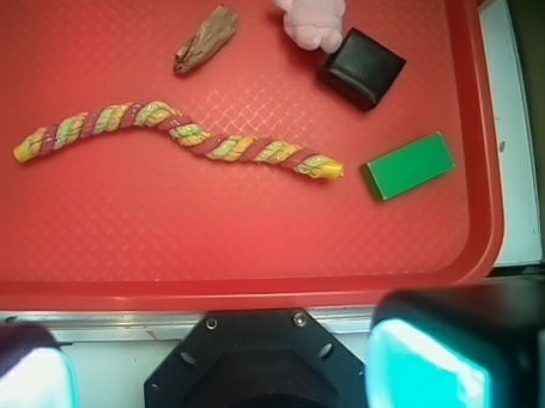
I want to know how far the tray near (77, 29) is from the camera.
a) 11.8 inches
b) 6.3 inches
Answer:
a
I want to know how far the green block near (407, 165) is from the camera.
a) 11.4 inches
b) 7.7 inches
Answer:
a
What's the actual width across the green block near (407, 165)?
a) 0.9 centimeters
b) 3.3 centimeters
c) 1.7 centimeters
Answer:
b
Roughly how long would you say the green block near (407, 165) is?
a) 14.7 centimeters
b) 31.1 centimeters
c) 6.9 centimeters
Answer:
c
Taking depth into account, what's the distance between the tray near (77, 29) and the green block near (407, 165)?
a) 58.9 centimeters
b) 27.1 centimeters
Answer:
b
